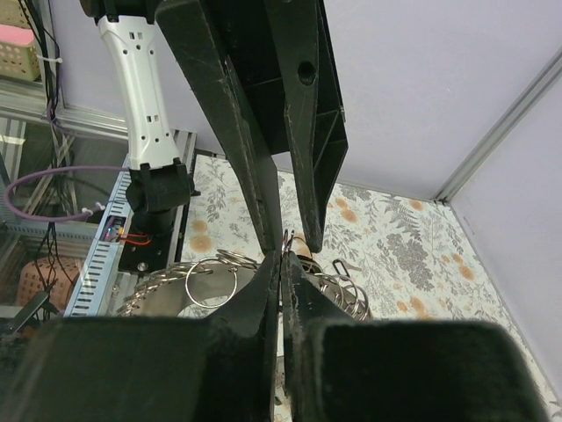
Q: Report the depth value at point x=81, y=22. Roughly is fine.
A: 63cm.
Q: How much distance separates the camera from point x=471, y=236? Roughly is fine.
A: 90cm.
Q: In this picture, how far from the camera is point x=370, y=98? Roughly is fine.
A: 79cm.
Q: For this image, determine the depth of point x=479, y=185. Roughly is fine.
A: 91cm.
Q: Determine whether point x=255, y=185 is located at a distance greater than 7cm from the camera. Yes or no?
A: Yes.
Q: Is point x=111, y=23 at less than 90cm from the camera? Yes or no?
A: Yes.
